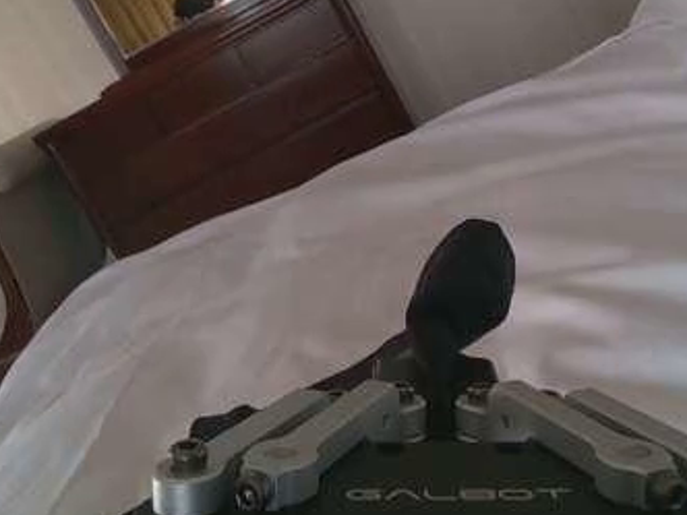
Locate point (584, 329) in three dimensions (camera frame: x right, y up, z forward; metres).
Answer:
(0.147, -0.044, 0.493)

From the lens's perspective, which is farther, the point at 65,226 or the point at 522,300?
the point at 65,226

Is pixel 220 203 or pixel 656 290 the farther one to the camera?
pixel 220 203

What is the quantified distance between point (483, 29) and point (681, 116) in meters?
2.463

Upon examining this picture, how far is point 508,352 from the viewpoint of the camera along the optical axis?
527 mm

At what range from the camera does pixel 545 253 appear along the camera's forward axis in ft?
1.985

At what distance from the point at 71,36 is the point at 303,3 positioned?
1.068m

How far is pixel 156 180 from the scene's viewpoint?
9.295ft

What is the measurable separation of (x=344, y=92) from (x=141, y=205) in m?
0.817

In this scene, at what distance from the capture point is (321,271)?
33.48 inches

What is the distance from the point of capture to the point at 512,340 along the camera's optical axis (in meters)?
0.539

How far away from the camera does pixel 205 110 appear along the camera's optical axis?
8.986ft

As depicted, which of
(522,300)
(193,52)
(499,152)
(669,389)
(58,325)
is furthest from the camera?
(193,52)

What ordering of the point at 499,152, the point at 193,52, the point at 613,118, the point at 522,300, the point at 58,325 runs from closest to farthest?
the point at 522,300, the point at 613,118, the point at 499,152, the point at 58,325, the point at 193,52

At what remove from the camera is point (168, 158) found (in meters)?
2.801

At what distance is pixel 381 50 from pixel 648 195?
262.1cm

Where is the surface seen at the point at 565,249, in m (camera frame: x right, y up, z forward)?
(0.164, 0.006, 0.590)

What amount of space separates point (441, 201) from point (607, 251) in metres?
0.325

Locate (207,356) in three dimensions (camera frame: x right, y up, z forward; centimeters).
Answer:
(-13.0, -9.5, 80.8)

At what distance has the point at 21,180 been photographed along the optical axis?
2.722m

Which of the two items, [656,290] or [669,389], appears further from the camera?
[656,290]

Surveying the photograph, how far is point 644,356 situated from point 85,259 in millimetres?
2924

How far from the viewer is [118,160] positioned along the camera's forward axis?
281.5cm
